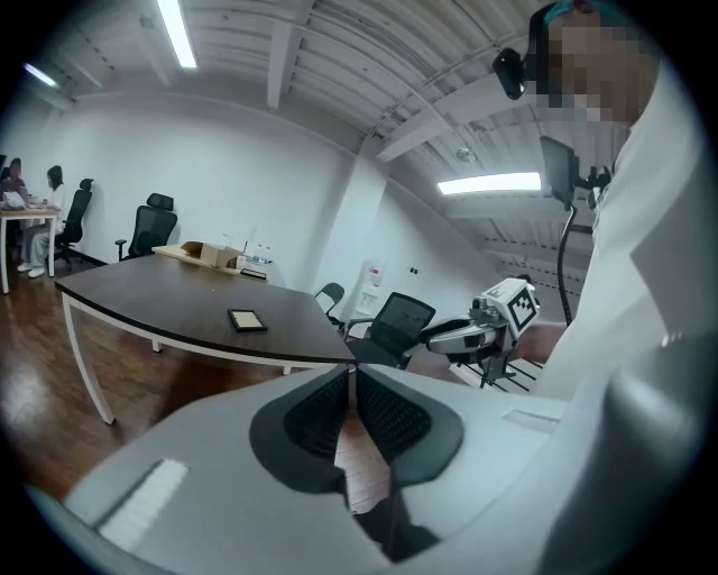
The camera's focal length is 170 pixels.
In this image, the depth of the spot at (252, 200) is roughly 162.3 centimetres.
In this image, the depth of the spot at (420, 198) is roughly 261.1 centimetres.
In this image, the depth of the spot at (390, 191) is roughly 240.9 centimetres.
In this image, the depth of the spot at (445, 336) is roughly 24.7 centimetres.
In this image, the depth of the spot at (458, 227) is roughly 332.4 centimetres.
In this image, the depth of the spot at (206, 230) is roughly 145.4 centimetres.
